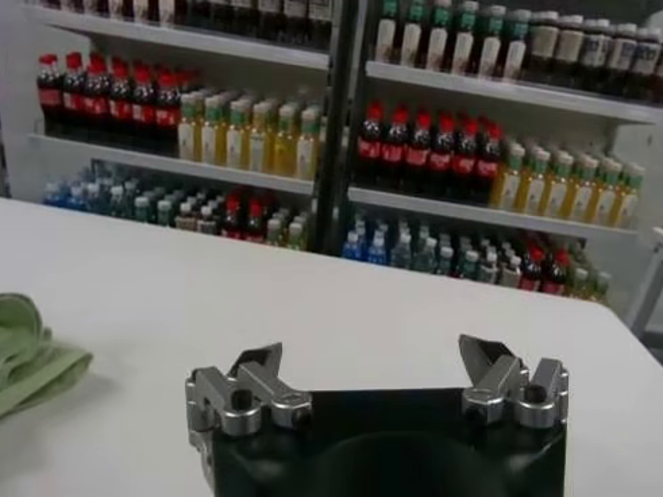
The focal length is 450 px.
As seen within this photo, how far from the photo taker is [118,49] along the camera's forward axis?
1634 mm

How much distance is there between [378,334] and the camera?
49.5 cm

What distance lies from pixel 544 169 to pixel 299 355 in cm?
112.4

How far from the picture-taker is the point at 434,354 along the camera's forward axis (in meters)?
0.472

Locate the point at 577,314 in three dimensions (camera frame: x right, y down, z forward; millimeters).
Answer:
(342, 91, 596)

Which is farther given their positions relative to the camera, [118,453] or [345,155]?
[345,155]

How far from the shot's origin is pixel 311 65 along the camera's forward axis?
128.8cm

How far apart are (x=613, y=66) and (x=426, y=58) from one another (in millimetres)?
522

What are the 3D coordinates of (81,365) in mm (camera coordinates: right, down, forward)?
(-211, 99, 392)

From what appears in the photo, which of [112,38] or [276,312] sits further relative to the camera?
[112,38]

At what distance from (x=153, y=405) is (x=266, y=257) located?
302 mm

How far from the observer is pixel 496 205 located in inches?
52.52

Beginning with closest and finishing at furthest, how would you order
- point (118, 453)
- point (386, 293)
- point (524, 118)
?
1. point (118, 453)
2. point (386, 293)
3. point (524, 118)

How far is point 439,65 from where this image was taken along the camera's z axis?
126.4 cm

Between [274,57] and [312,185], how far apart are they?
37.9cm

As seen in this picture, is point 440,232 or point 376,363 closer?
point 376,363

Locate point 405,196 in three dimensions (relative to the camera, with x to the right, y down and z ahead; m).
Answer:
(0.223, -0.154, 1.323)

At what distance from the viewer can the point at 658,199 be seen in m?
1.216

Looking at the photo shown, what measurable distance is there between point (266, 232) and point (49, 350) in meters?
1.079

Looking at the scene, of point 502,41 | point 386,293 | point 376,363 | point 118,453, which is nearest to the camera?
point 118,453

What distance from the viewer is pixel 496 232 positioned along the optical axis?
5.137 feet

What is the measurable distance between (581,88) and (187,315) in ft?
4.157

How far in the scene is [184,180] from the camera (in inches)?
65.73
